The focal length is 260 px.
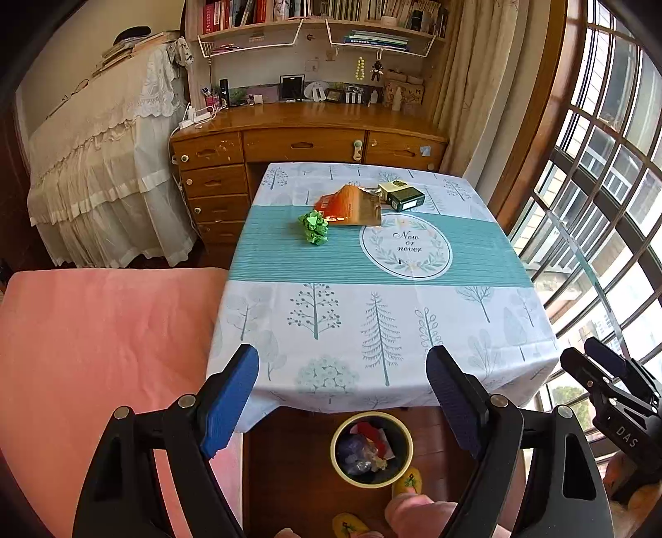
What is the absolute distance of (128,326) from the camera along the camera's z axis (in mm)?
485

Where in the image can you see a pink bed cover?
(104, 352)

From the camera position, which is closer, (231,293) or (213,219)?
(231,293)

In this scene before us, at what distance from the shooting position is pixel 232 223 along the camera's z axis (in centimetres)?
120.6

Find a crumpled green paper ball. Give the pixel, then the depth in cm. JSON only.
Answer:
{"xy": [315, 226], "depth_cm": 47.9}

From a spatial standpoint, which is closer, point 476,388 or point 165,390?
point 476,388

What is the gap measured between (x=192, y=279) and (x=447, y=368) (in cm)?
66.4

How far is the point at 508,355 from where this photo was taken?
374 mm

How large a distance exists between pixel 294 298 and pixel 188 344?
291mm

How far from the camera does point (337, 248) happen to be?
1.651 ft

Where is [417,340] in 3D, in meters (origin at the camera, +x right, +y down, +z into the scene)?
(0.123, 0.091, 0.390)

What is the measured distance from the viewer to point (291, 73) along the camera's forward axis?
95.1 centimetres

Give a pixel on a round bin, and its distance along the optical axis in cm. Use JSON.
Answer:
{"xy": [371, 449], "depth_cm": 69.5}

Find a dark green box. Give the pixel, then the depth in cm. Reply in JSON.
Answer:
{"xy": [404, 195], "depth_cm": 59.0}

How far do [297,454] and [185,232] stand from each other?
4.085 ft

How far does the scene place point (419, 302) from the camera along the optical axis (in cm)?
43.7

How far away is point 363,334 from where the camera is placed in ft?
1.291

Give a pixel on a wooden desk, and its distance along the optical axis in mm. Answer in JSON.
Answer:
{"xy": [306, 140], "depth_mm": 876}

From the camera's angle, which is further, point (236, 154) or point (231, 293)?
point (236, 154)

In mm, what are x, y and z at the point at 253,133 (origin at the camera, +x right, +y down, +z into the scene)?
(-345, -595, 831)

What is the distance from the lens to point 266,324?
0.395m

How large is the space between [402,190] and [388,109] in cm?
75.7

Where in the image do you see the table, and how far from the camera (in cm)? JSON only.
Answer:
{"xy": [488, 331], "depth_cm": 40.5}
